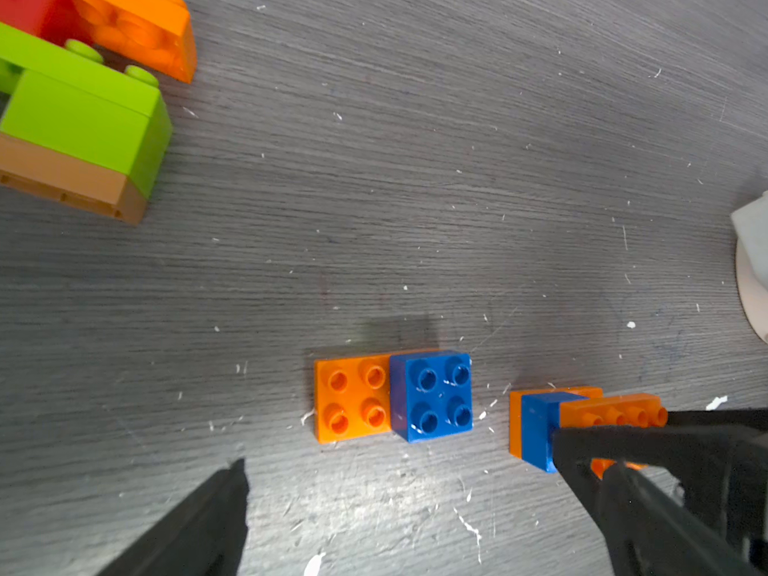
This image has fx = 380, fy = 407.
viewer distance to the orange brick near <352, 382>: 17 cm
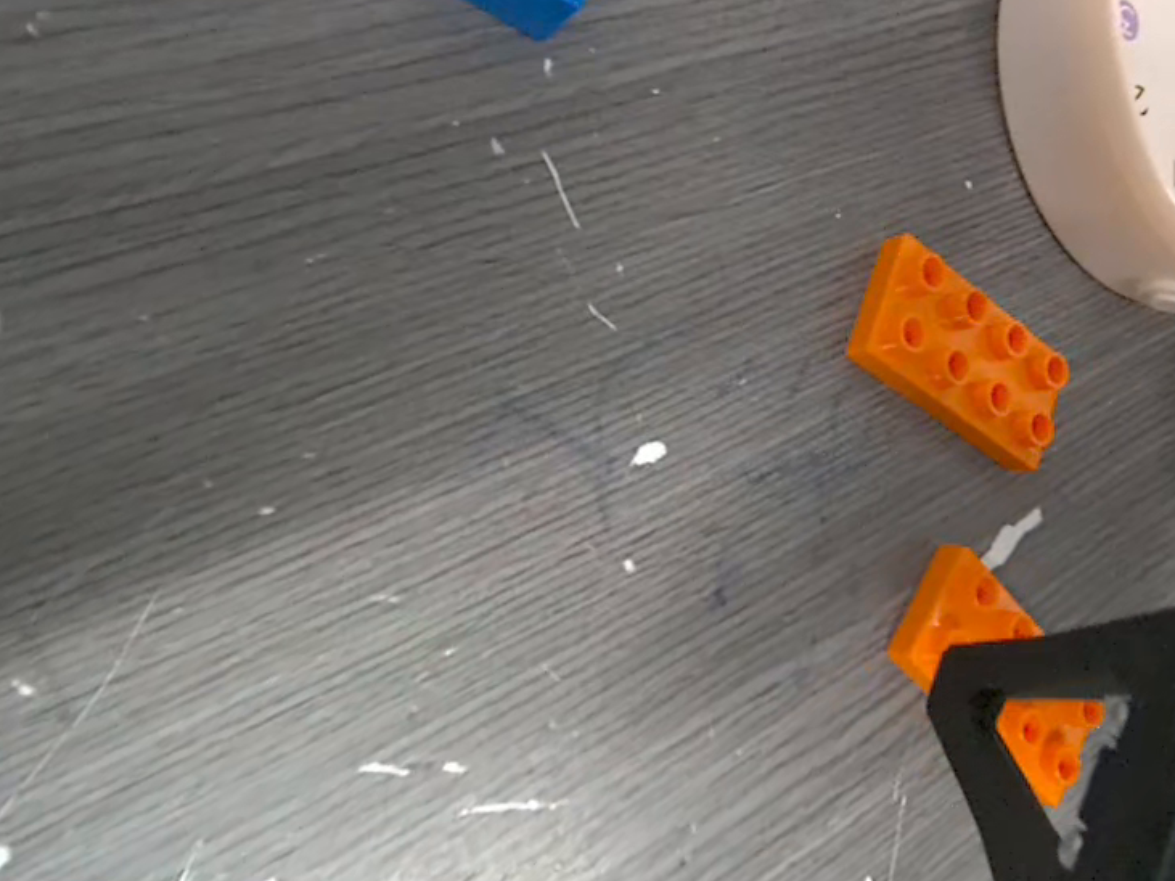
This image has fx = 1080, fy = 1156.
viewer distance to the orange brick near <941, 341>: 27 cm
